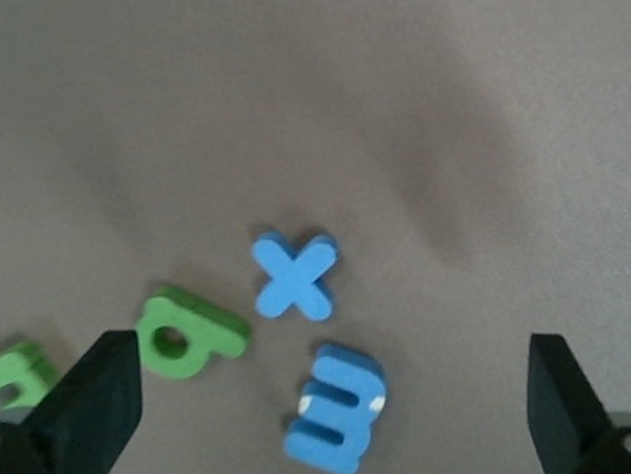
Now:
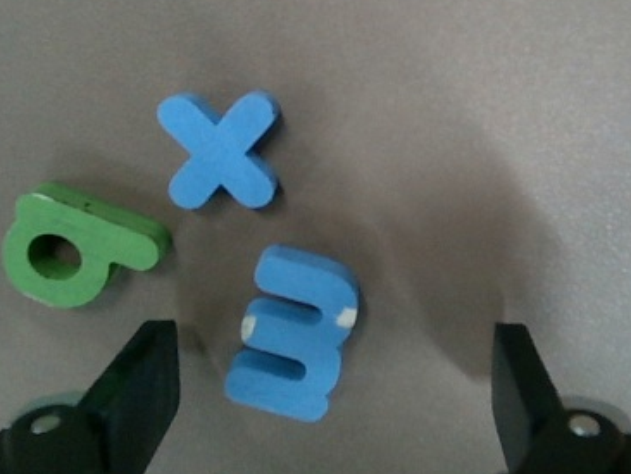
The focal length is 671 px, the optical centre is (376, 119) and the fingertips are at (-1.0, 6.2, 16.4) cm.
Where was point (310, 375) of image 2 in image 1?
[347, 442]
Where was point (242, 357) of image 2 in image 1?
[297, 425]
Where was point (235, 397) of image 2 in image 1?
[289, 454]
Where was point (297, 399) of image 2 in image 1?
[336, 459]
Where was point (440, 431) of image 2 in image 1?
out of view
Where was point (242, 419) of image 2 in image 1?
[293, 471]
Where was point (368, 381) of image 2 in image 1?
[389, 450]
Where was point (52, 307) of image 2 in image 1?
[165, 377]
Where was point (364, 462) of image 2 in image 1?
out of view
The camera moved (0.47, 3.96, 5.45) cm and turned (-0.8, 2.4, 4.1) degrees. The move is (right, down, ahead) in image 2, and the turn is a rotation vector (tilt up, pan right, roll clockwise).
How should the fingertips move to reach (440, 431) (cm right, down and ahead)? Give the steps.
Same point in image 1: out of view, so can't triangulate
Depth by eye ~ 15.7 cm
Right of the camera = (x - centre x) * depth / focal length = (440 - 376) * 15.7 / 671 = 1.5 cm
Down from the camera = (y - centre y) * depth / focal length = (431 - 119) * 15.7 / 671 = 7.3 cm
Offset = (right, down, depth) - fingertips = (1.5, 7.3, 15.7) - (-1.0, 6.2, 16.4) = (2.5, 1.1, -0.7) cm
Between the fingers? maybe
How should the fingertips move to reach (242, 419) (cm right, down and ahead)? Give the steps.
Same point in image 1: (293, 471)
Lens distortion: small
Without the rotation = (293, 471) rotated by (0.8, -2.4, -4.1) degrees = (290, 467)
Parallax in x = 290 - 242 = 48 px
Pixels from centre = 290 - 376 = -86 px
Depth = (focal length * move right - pixels from centre * move ahead) / parallax = (671 * 0.47 - (-86) * 5.45) / 48 = (315.37 - (-468.7)) / 48 = 784.07 / 48 = 16.3 cm
Right of the camera = (x - centre x) * depth / focal length = (242 - 376) * 16.3 / 671 = -3.3 cm
Down from the camera = (y - centre y) * depth / focal length = (419 - 119) * 16.3 / 671 = 7.3 cm
Offset = (right, down, depth) - fingertips = (-3.3, 7.3, 16.3) - (-1.0, 6.2, 16.4) = (-2.3, 1.1, -0.1) cm
Between the fingers? maybe
